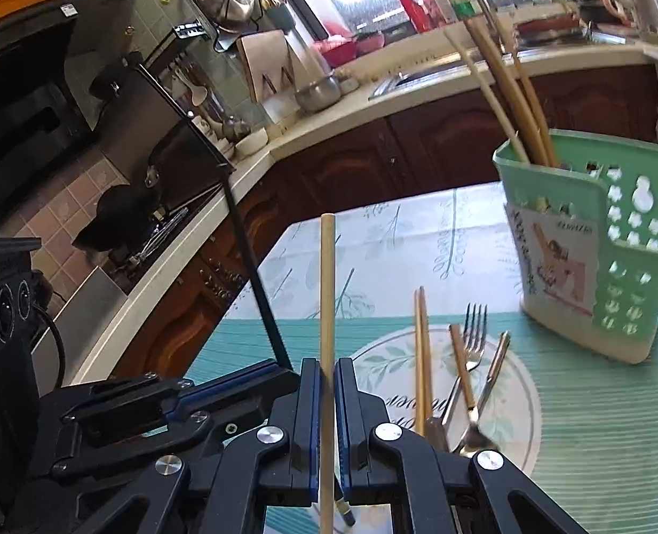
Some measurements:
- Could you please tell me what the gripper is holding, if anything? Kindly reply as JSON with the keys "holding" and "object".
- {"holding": true, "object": "light wooden stick, like a chopstick"}
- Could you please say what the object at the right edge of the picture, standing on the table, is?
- It is a green plastic basket with cut-out holes, used to hold utensils.
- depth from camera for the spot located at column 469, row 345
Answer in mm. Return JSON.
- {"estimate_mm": 261}
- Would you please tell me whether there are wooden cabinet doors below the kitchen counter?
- Yes, there are.
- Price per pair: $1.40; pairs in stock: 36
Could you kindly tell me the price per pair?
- $1.40
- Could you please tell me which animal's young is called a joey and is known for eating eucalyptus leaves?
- The koala.
